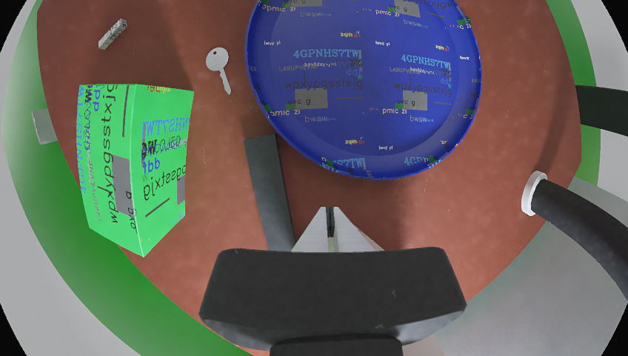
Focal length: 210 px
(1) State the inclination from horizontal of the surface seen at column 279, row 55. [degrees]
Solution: 0°
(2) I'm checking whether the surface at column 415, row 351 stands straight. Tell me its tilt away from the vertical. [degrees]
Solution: 0°
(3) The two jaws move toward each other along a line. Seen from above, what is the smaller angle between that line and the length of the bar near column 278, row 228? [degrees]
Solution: 82°
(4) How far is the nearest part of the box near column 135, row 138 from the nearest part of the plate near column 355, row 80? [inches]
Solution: 3 in
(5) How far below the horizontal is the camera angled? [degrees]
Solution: 73°
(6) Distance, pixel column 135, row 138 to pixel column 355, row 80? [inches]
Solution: 8 in
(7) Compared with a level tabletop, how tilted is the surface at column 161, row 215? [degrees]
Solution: 90°
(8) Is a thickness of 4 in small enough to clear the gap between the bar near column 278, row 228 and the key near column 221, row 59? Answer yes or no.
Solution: no
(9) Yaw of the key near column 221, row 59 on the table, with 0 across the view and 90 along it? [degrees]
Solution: 53°
